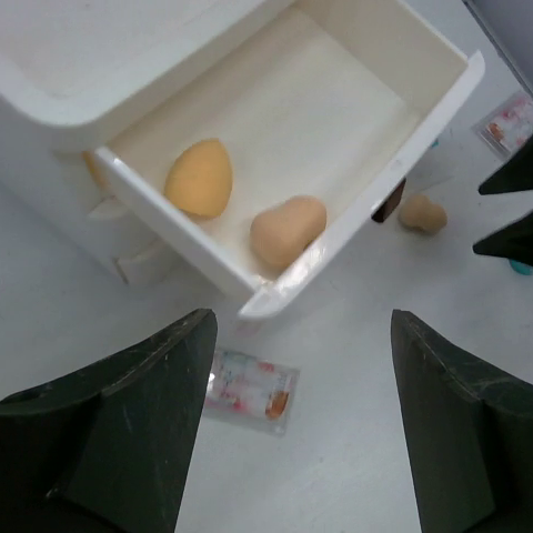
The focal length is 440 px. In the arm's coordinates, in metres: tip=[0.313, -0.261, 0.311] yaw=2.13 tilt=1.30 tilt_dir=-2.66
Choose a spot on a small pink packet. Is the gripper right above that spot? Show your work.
Small pink packet: at (250, 391)
Where the gripper would land: (232, 404)
Gap right in the image: about 0.015 m
Gap up in the image: about 0.013 m
Image right, in the arm's axes = (cos(yaw), sin(yaw)) = (cos(2.13), sin(2.13)) = (-0.531, 0.848)
Image up, in the arm's axes = (-sin(yaw), cos(yaw)) = (-0.848, -0.531)
Move = gap right * image right + gap up * image up = 0.015 * (-0.531, 0.848) + 0.013 * (-0.848, -0.531) = (-0.019, 0.006) m
Goal = tip + move = (0.313, -0.261) + (-0.019, 0.006) = (0.294, -0.255) m
Distance to move = sqrt((-0.019)^2 + 0.006^2) = 0.01992 m
Lined up (within 0.02 m)? 0.01992 < 0.02, so yes
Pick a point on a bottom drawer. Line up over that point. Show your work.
Bottom drawer: at (323, 108)
Where the gripper would land: (232, 404)
Gap right in the image: about 0.041 m
Gap up in the image: about 0.214 m
Image right, in the arm's axes = (cos(yaw), sin(yaw)) = (cos(2.13), sin(2.13)) = (-0.531, 0.848)
Image up, in the arm's axes = (-sin(yaw), cos(yaw)) = (-0.848, -0.531)
Move = gap right * image right + gap up * image up = 0.041 * (-0.531, 0.848) + 0.214 * (-0.848, -0.531) = (-0.203, -0.079) m
Goal = tip + move = (0.313, -0.261) + (-0.203, -0.079) = (0.110, -0.340) m
Distance to move = sqrt((-0.203)^2 + (-0.079)^2) = 0.218 m
Lined up before the move (within 0.02 m)? 0.218 >= 0.02, so no
